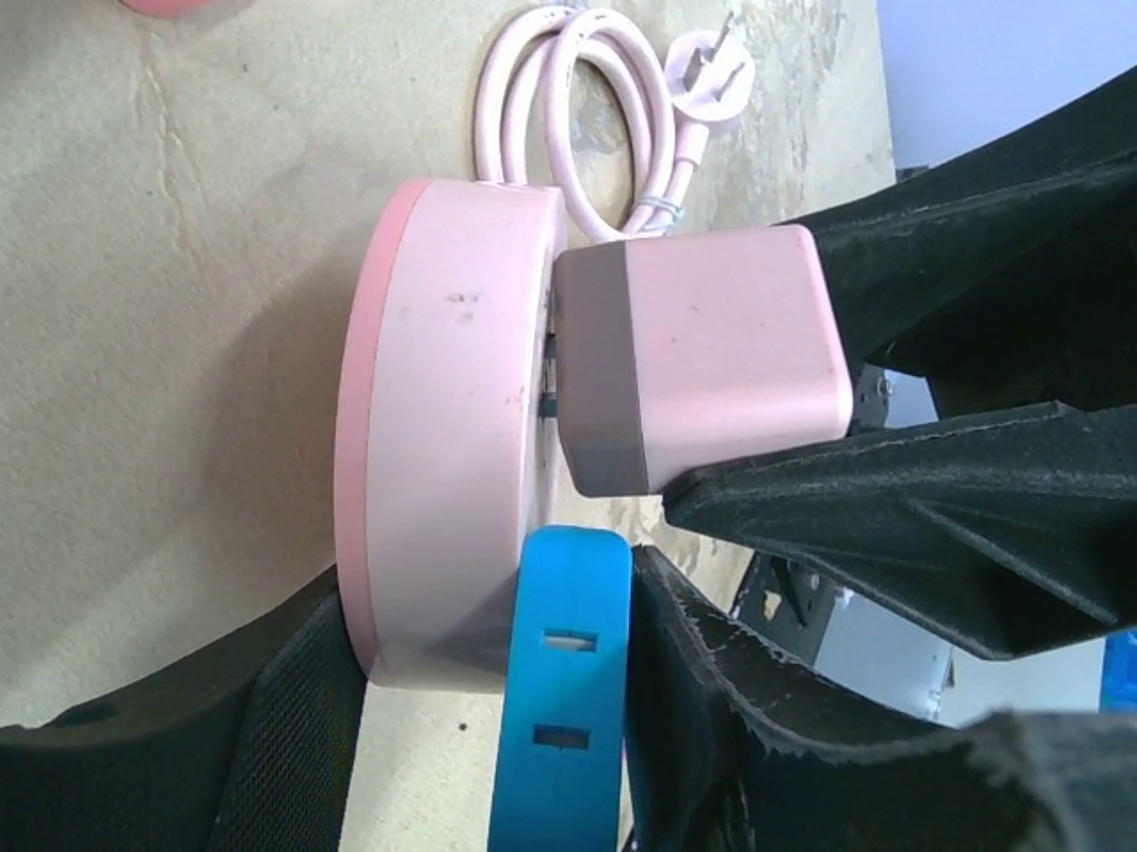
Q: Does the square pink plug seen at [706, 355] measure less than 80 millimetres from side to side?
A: yes
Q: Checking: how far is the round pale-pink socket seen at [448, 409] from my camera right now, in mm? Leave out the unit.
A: 107
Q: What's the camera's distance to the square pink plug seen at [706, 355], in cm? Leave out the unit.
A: 11.8
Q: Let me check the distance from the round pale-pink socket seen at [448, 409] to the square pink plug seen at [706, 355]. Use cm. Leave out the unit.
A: 4.1
